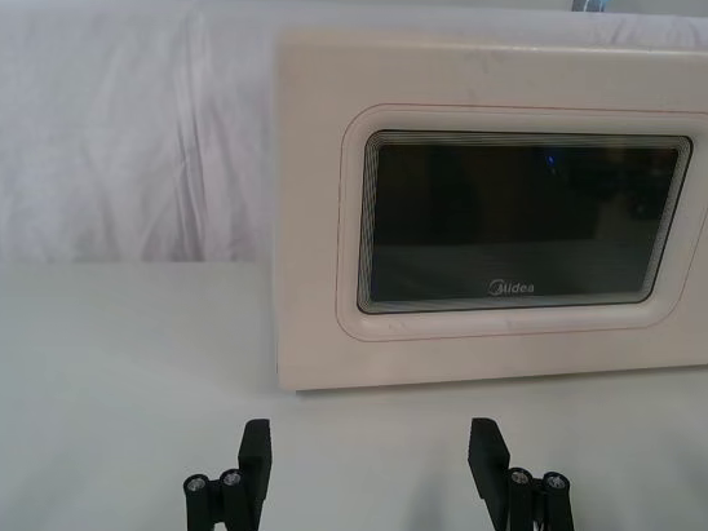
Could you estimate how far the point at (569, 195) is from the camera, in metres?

0.346 m

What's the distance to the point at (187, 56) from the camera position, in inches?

23.4 in

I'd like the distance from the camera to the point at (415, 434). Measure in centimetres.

35.1 cm

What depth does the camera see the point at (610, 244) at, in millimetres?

369 mm

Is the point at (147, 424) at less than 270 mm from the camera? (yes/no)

no

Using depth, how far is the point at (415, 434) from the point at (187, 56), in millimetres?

498 mm

